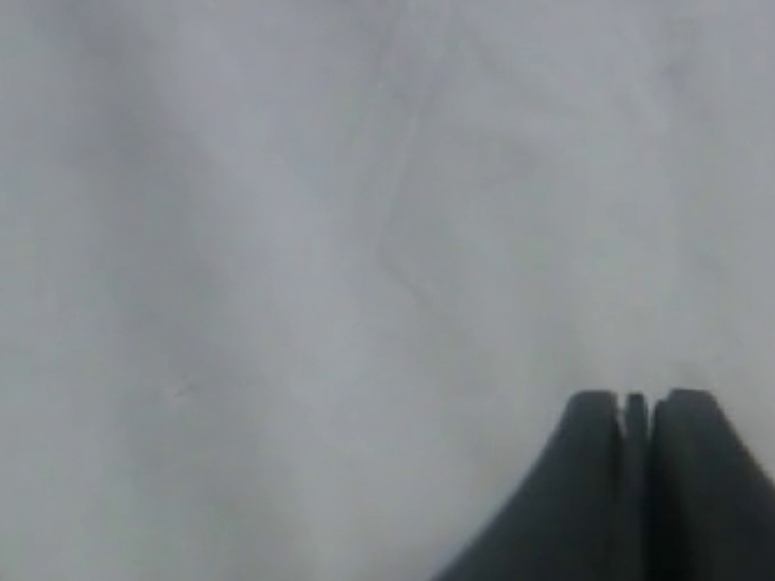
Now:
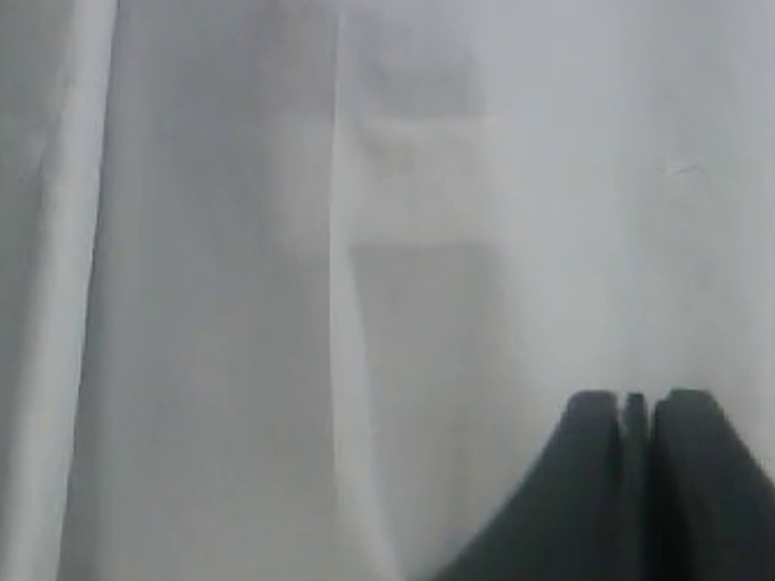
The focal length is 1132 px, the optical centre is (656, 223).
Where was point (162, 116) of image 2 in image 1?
out of view
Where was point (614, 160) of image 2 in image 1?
[92, 403]
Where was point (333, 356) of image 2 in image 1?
out of view
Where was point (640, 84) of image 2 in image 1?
[107, 312]
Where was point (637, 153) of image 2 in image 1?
[120, 388]
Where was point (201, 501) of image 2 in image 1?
out of view
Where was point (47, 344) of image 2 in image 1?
out of view
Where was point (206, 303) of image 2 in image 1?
out of view
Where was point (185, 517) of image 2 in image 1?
out of view
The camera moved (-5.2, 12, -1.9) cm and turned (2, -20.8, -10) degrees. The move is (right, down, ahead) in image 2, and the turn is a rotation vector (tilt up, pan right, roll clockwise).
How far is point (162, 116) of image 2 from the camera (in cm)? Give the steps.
Same point in image 1: out of view, so can't triangulate
Depth ≈ 63.0 cm
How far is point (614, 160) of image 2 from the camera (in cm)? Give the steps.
Same point in image 1: (92, 403)
Lens distortion: small
Corrected for the turn = (92, 403) rotated by (-2, 20.8, 10) degrees = (517, 366)
Parallax in y = 366 - 160 = 206 px
Pixels from centre = 366 - 223 = 143 px
Depth = (focal length · move down - pixels from centre · move ahead) / parallax = (1132 · 12 - 143 · (-1.9)) / 206 = (13584 - (-271.7)) / 206 = 13855.7 / 206 = 67.3 cm
